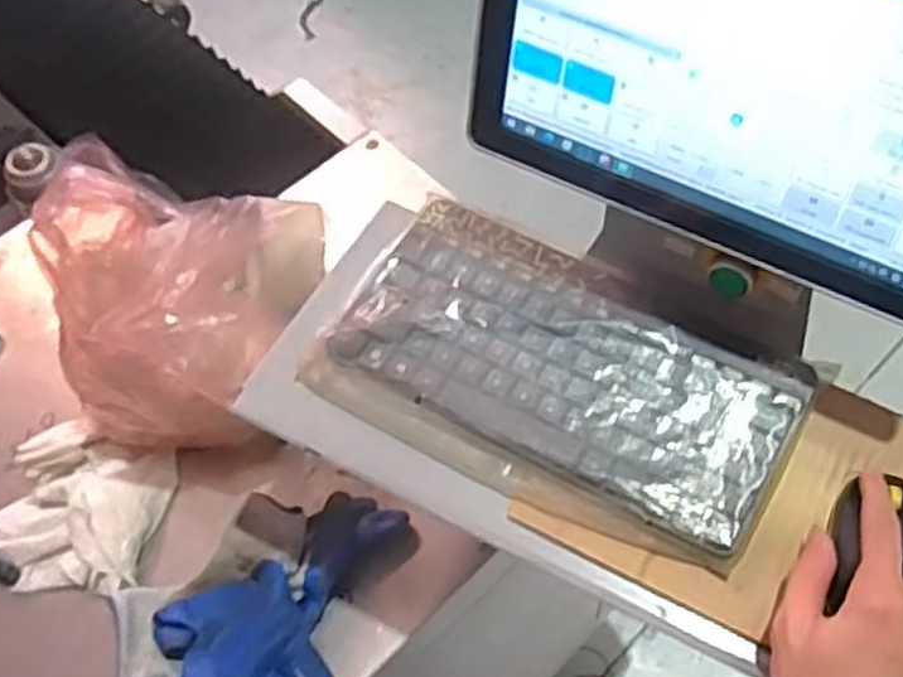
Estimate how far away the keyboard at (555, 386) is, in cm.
59.5
